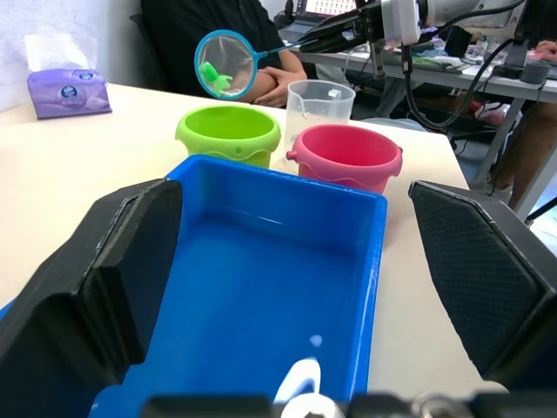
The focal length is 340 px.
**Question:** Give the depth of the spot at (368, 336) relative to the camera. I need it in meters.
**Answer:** around 0.154 meters

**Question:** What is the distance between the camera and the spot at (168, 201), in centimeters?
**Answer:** around 8.2 centimeters

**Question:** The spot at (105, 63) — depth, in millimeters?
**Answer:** around 776 millimeters

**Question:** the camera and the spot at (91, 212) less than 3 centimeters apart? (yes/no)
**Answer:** no

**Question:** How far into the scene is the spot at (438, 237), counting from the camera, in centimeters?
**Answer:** around 8.3 centimeters

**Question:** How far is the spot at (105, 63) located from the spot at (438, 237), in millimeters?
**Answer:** around 892 millimeters

